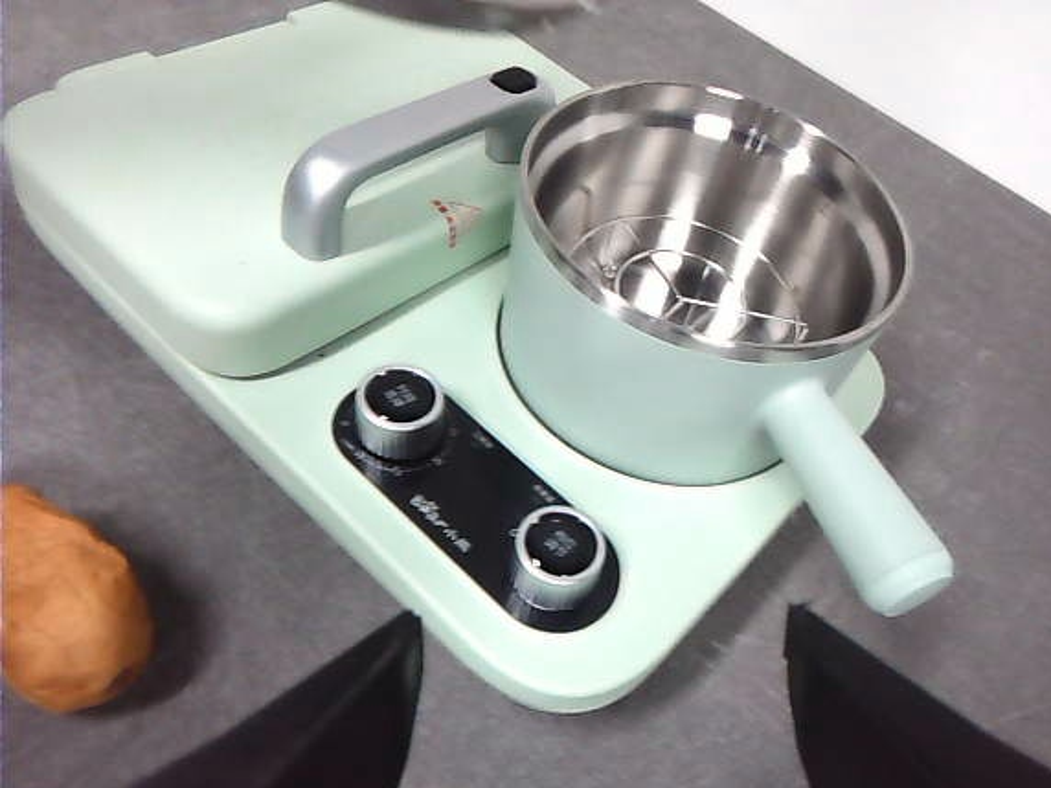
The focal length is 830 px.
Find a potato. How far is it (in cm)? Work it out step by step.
Position in the image: (79, 632)
Edge pixels: (78, 520), (78, 708)
Apparent size = 708 - 520 = 188 px
Physical size ≈ 6.5 cm
Depth = focal length * physical size / apparent size = 830 * 6.5 / 188 = 28.7 cm
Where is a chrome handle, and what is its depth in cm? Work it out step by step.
Position in the image: (504, 101)
Edge pixels: (281, 222), (544, 83)
Apparent size = sqrt((544 - 281)^2 + (222 - 83)^2) = 297 px
Physical size ≈ 13.3 cm
Depth = focal length * physical size / apparent size = 830 * 13.3 / 297 = 37.2 cm
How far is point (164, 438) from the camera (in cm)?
37.2
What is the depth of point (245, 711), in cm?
31.1
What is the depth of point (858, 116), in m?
0.67
